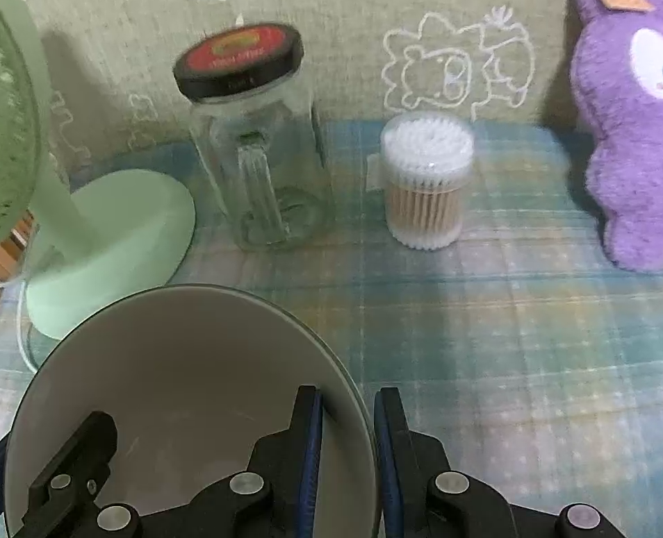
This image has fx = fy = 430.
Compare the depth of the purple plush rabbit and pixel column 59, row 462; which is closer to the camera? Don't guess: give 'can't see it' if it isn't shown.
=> Pixel column 59, row 462
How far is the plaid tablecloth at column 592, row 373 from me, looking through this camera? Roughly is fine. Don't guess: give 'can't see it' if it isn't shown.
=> 21 cm
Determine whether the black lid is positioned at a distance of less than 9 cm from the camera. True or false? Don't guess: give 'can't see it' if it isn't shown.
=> False
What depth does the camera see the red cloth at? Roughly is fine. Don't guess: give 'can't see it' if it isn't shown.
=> can't see it
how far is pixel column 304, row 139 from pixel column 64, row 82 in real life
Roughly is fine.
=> 28 cm
